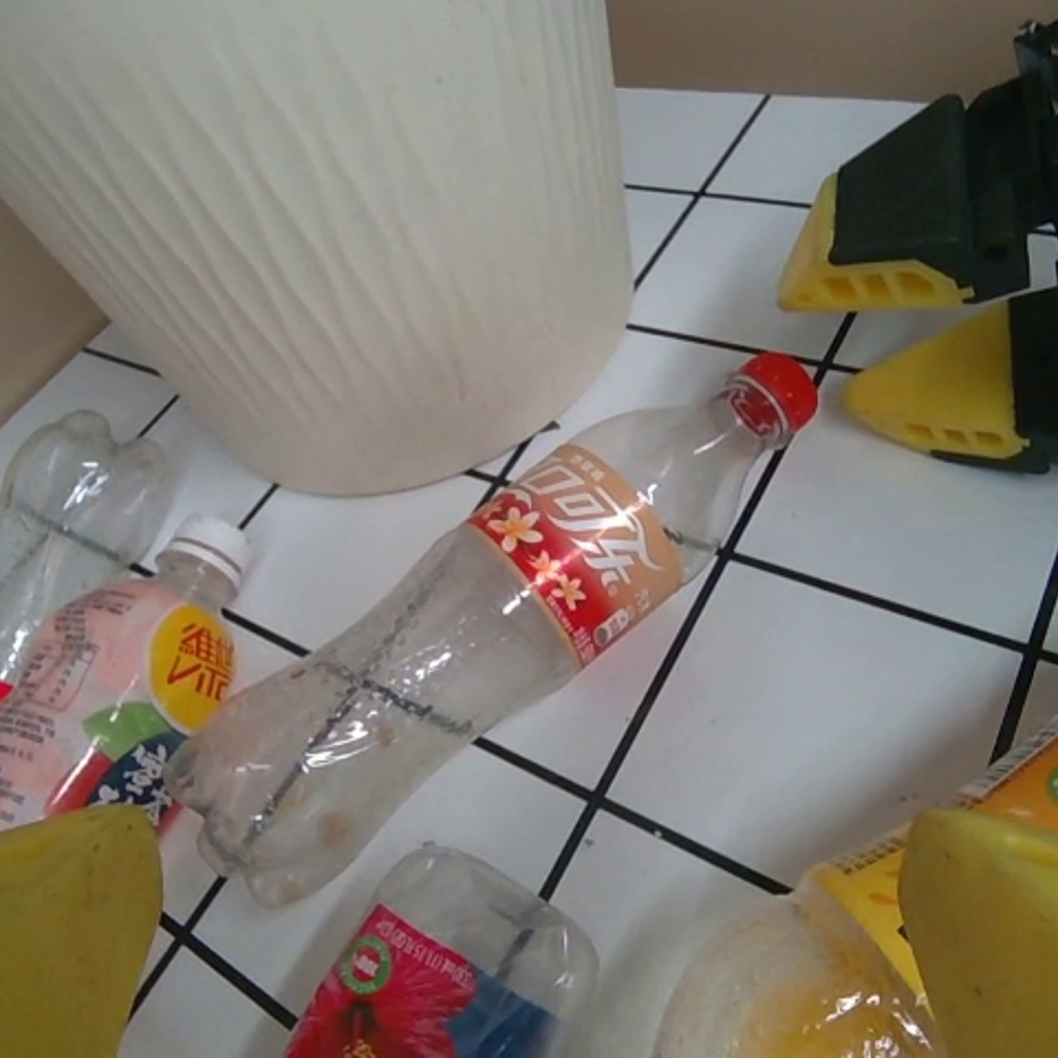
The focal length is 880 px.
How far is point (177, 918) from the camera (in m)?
0.28
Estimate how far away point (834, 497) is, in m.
0.32
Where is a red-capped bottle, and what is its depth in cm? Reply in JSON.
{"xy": [501, 640], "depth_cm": 25.9}
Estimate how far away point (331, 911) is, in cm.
27.2
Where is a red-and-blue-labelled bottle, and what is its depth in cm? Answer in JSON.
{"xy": [457, 970], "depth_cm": 20.5}
